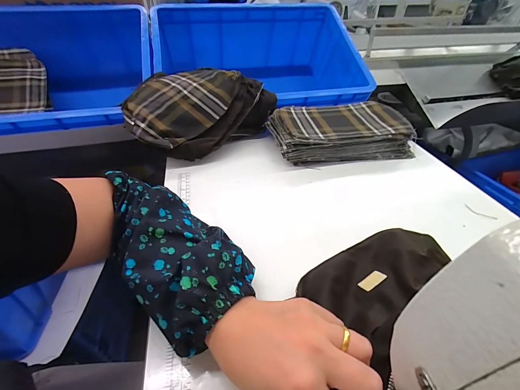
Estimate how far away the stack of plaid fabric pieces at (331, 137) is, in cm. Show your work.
Edge pixels: (273, 136), (414, 128)
Real size ≈ 30.8 cm
Apparent size = √((414 - 273)² + (136 - 128)²) = 141 px
Focal length ≈ 250 px
Depth = focal length × real size / apparent size = 250 × 30.8 / 141 = 54.6 cm
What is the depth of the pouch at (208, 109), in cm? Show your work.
Edge pixels: (123, 115), (277, 99)
Real size ≈ 33.1 cm
Apparent size = √((277 - 123)² + (115 - 99)²) = 155 px
Depth = focal length × real size / apparent size = 250 × 33.1 / 155 = 53.4 cm
